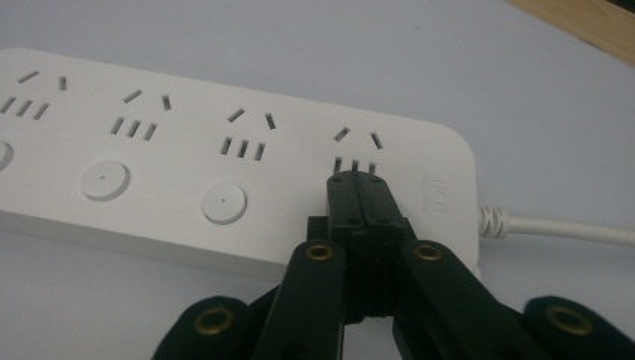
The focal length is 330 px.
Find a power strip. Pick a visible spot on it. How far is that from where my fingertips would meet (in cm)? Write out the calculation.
Where the fingertips would meet: pixel (342, 198), depth ≈ 11.2 cm
Power strip: pixel (163, 167), depth ≈ 11.5 cm
Ahead = object depth - fingertip depth = 11.5 - 11.2 = 0.3 cm
Right of the fingertips ≈ -6.3 cm
Down from the fingertips ≈ -1.1 cm
Straight-line distance = √(ahead² + right² + down²) = √(0.3² + (-6.3)² + (-1.1)²) = 6.4 cm
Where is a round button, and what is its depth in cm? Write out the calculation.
Location: (225, 198)
Edges: (202, 204), (246, 204)
Size in the image = 246 - 202 = 44 px
True size ≈ 1.4 cm
Depth = focal length × true size / size in the image = 330 × 1.4 / 44 = 10.5 cm
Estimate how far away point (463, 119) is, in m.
0.18
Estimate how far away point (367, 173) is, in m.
0.11
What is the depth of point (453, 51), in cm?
19.8
